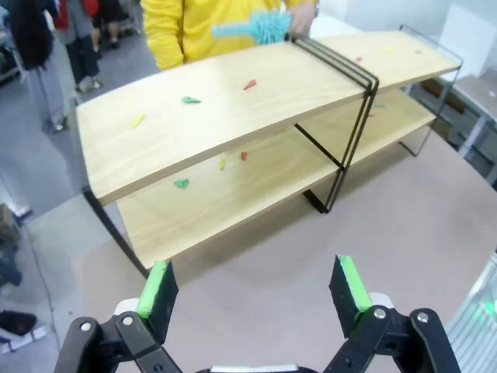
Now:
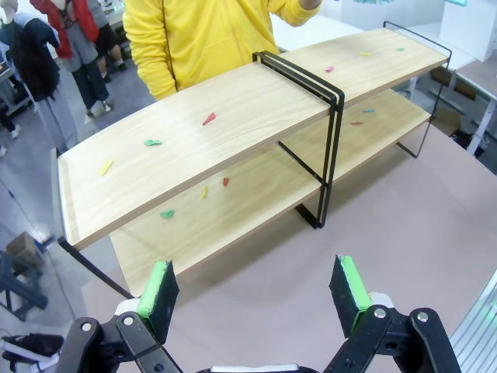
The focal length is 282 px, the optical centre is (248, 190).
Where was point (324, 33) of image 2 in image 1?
[328, 31]
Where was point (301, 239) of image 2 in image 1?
[307, 223]
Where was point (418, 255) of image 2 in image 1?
[417, 247]
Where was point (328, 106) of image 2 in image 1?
[364, 89]
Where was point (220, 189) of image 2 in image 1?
[237, 163]
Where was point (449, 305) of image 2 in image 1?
[445, 297]
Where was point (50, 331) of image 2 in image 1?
[24, 309]
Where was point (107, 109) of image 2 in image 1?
[96, 85]
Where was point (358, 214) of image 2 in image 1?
[362, 203]
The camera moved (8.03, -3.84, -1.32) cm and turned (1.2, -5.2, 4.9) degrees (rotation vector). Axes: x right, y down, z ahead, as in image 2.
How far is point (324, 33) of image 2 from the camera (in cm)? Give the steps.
Same point in image 1: (328, 31)
Lens distortion: too large to triangulate
Estimated depth: about 138.8 cm
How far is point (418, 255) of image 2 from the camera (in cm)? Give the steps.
Same point in image 1: (417, 247)
Lens distortion: too large to triangulate
Estimated depth: about 56.9 cm
